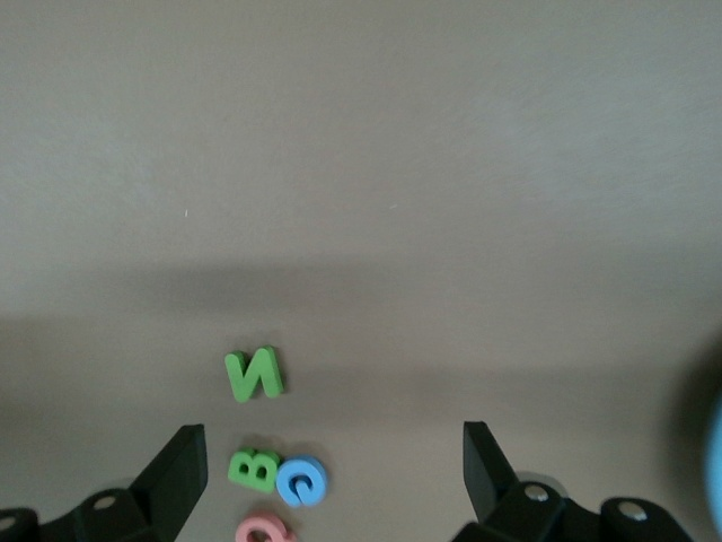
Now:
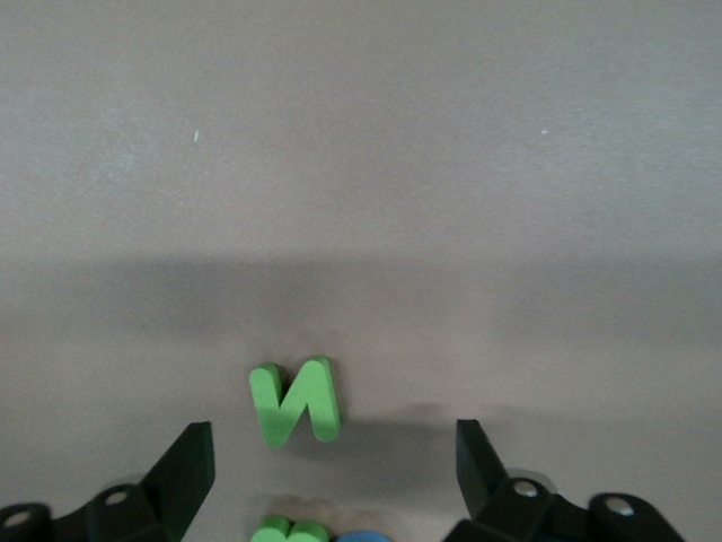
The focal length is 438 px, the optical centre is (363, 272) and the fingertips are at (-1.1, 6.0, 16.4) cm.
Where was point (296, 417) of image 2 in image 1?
[254, 383]
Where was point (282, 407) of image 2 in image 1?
[245, 377]
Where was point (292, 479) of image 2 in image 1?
[254, 422]
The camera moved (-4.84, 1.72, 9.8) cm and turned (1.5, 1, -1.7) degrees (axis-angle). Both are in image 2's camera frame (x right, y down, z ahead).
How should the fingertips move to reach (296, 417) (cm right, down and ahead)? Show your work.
In image 1: (254, 383)
Lens distortion: small
Without the rotation = (254, 383) rotated by (-1.5, -1, 1.7) degrees = (242, 392)
Shift in x = 242 − 296 = -54 px
Pixels from centre = 242 − 363 = -121 px
Depth = (focal length × move right − pixels from centre × move ahead) ÷ shift = (438 × (-4.84) − (-121) × 9.8) ÷ (-54) = (-2119.92 − (-1185.8)) ÷ (-54) = -934.12 ÷ (-54) = 17.3 cm
Right of the camera = (x − centre x) × depth ÷ focal length = (296 − 363) × 17.3 ÷ 438 = -2.6 cm
Down from the camera = (y − centre y) × depth ÷ focal length = (417 − 272) × 17.3 ÷ 438 = 5.7 cm
Offset = (right, down, depth) − fingertips = (-2.6, 5.7, 17.3) − (-1.1, 6.0, 16.4) = (-1.5, -0.3, 0.9) cm
Would closing now pinch that exact spot? maybe
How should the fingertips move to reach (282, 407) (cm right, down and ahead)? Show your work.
In image 1: (245, 377)
Lens distortion: small
Without the rotation = (245, 377) rotated by (-1.5, -1, 1.7) degrees = (233, 386)
Shift in x = 233 − 282 = -49 px
Pixels from centre = 233 − 363 = -130 px
Depth = (focal length × move right − pixels from centre × move ahead) ÷ shift = (438 × (-4.84) − (-130) × 9.8) ÷ (-49) = (-2119.92 − (-1274)) ÷ (-49) = -845.92 ÷ (-49) = 17.3 cm
Right of the camera = (x − centre x) × depth ÷ focal length = (282 − 363) × 17.3 ÷ 438 = -3.2 cm
Down from the camera = (y − centre y) × depth ÷ focal length = (407 − 272) × 17.3 ÷ 438 = 5.3 cm
Offset = (right, down, depth) − fingertips = (-3.2, 5.3, 17.3) − (-1.1, 6.0, 16.4) = (-2.1, -0.7, 0.9) cm
Would closing now pinch that exact spot? maybe
